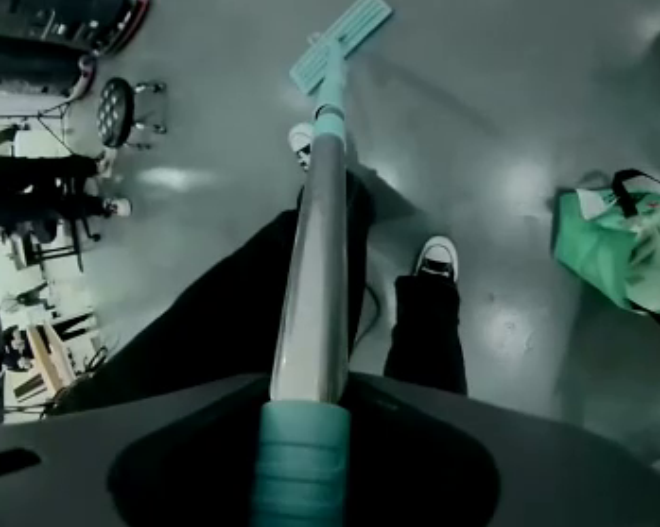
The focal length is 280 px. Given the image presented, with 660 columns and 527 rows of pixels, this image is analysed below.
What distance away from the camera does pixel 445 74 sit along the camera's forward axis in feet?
2.012

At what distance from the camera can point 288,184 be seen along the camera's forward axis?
92.0 cm

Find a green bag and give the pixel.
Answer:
(628, 240)

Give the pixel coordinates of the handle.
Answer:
[318,293]

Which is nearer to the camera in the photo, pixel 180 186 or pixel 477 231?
pixel 477 231

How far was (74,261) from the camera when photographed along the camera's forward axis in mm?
2446

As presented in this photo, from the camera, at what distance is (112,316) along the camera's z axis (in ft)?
7.058

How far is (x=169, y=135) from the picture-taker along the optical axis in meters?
1.158

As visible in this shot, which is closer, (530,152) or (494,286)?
(530,152)

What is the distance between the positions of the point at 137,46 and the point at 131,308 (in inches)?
70.00

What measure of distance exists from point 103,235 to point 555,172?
8.629 feet

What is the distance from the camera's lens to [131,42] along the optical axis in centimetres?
115.2

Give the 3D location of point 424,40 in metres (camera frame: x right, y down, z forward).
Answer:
(0.260, -0.578, 0.604)

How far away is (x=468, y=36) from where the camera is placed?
55.5 cm

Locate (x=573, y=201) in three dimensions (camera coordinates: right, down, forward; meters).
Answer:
(0.535, -0.122, 0.513)

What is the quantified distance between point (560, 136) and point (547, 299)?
0.405 meters

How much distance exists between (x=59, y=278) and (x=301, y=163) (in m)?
4.327

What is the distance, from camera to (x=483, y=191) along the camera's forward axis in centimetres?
66.4

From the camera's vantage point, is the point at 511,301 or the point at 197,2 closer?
the point at 511,301
